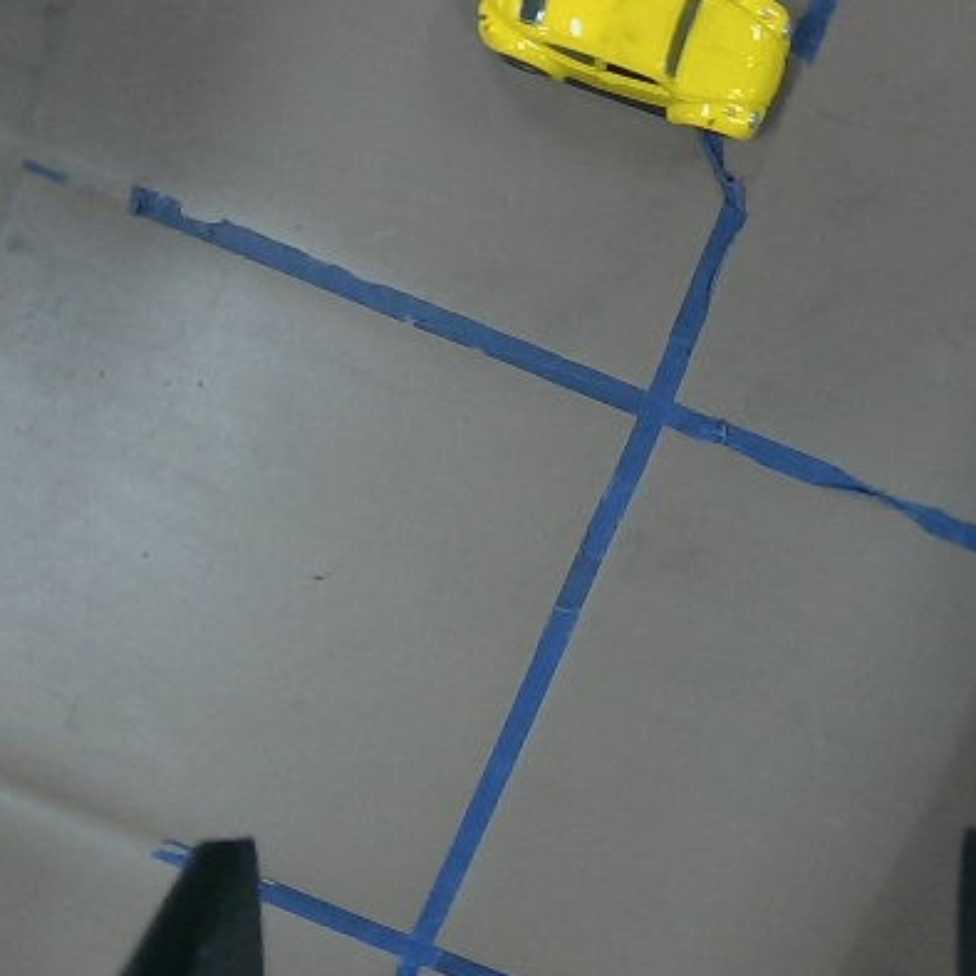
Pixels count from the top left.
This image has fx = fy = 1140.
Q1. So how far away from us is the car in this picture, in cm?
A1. approx. 37.5cm

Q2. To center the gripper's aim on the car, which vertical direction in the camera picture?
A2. up

